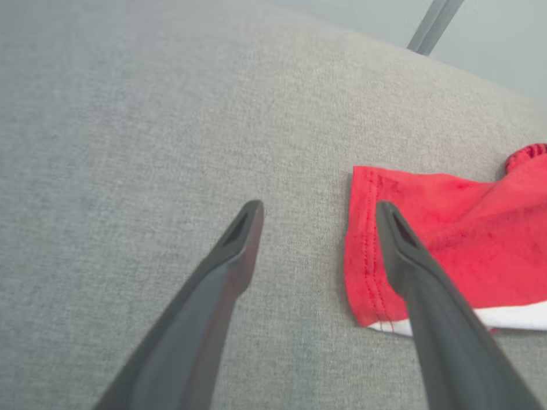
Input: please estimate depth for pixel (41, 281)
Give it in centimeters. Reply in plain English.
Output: Pixel (41, 281) has a depth from the camera of 13.5 cm.
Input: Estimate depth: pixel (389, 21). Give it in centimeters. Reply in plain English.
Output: Pixel (389, 21) is at a depth of 61.1 cm.
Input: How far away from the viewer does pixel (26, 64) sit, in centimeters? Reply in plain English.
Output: Pixel (26, 64) appears at a camera distance of 19.8 cm.
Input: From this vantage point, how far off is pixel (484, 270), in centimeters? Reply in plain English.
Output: Pixel (484, 270) lies at roughly 15.3 cm from the camera.
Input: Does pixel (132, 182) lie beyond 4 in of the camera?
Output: yes
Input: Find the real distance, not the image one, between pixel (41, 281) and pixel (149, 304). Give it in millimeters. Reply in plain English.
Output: The 3D distance between pixel (41, 281) and pixel (149, 304) comes to 47 mm.
